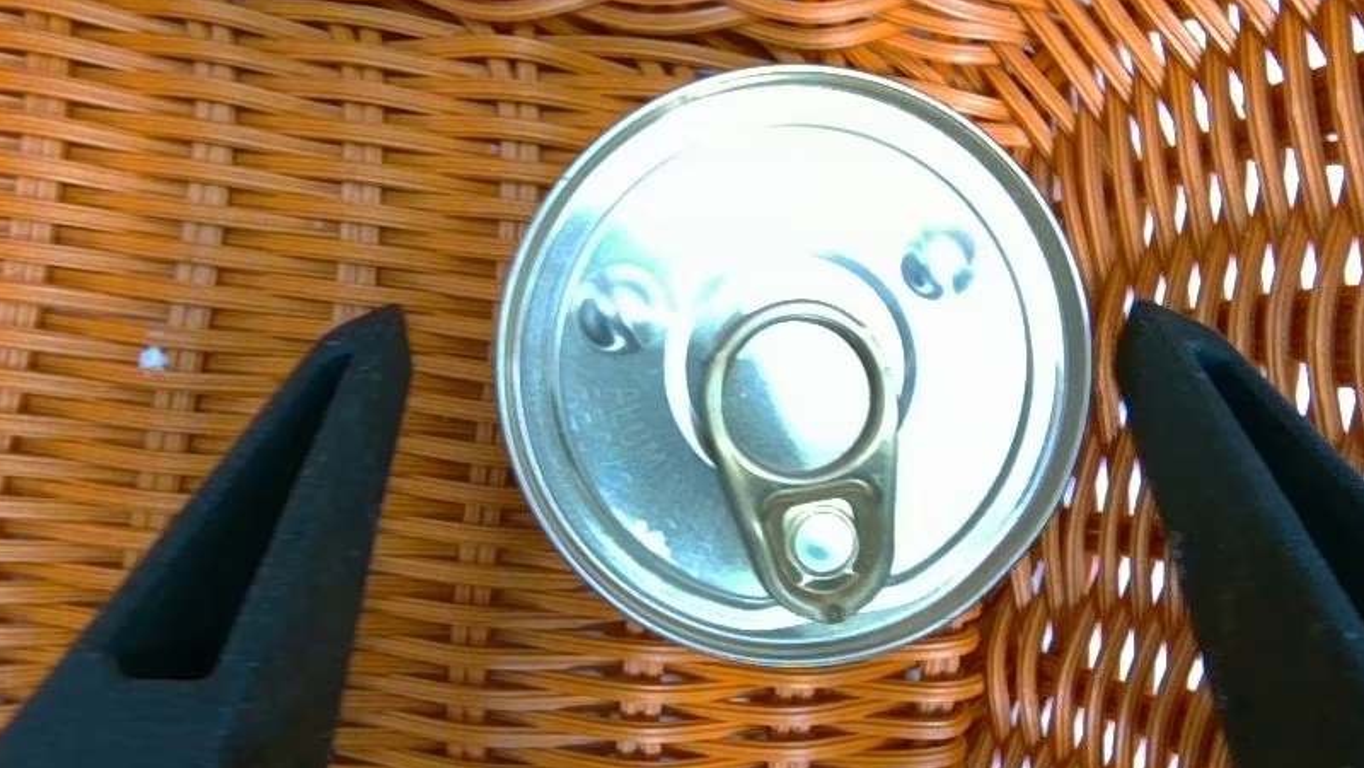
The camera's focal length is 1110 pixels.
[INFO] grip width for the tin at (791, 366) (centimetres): 7
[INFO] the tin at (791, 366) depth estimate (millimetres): 122
